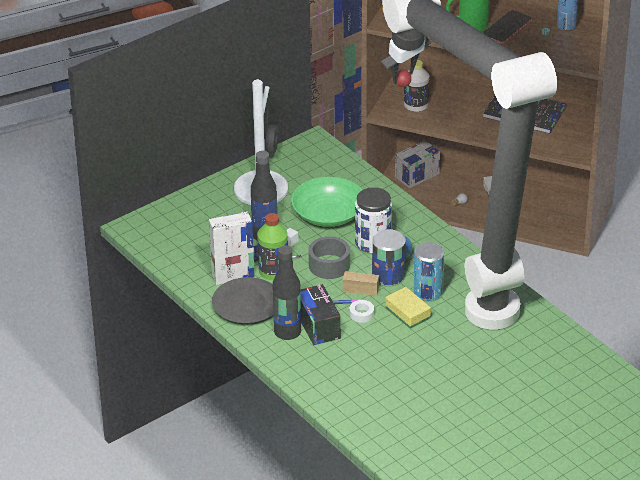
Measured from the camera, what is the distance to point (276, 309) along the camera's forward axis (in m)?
4.876

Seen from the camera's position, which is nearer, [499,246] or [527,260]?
[499,246]

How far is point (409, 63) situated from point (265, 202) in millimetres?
1437

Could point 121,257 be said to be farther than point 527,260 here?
No

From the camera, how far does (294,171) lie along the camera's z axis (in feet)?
17.674

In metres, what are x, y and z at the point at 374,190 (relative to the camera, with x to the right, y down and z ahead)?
(0.124, -0.113, 5.107)

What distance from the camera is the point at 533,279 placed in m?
6.203

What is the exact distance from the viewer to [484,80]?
636.8 centimetres

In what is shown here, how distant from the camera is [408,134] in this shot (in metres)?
6.587

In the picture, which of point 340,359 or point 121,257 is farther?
point 121,257

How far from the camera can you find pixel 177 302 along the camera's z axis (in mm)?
5054

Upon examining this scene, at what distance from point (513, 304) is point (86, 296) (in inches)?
63.78

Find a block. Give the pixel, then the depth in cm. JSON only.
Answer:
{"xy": [360, 283], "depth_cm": 501.6}

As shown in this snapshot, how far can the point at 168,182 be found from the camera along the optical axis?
17.604 feet

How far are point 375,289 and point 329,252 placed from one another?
0.177 metres

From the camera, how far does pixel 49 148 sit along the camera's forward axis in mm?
6693

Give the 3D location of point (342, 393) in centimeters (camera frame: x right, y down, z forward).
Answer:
(4.8, 32.7, 478.5)

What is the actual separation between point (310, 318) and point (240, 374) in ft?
3.515
